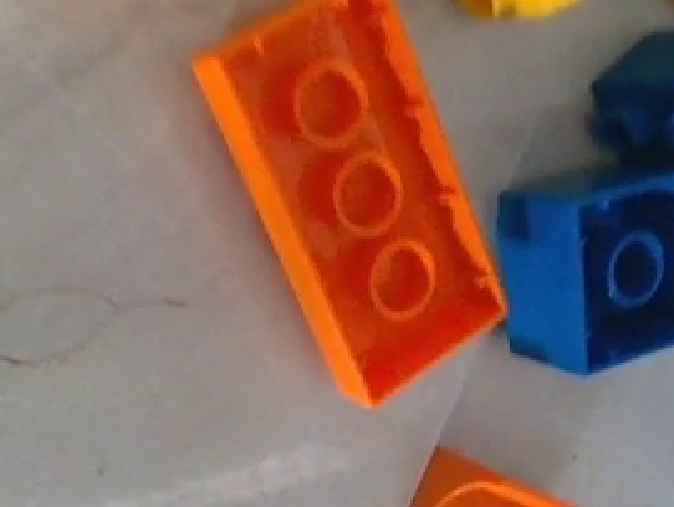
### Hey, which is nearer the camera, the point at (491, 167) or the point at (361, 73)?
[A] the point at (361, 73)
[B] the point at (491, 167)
A

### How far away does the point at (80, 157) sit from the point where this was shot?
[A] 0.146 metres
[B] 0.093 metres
A

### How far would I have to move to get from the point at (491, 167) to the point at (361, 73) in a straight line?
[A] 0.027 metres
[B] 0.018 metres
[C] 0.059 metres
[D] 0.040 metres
D

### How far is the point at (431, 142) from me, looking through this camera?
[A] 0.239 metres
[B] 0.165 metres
B

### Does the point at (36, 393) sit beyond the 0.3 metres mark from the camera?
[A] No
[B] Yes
A

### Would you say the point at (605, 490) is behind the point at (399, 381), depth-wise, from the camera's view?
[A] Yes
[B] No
A

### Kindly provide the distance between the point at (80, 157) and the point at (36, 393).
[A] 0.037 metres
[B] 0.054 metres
A

